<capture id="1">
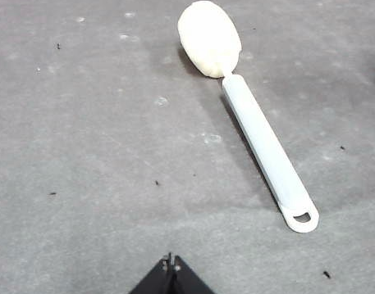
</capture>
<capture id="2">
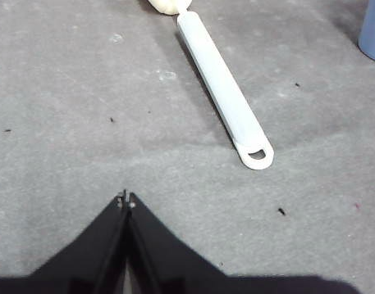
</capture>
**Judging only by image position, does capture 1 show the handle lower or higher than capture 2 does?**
Lower

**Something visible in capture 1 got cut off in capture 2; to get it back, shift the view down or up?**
Up

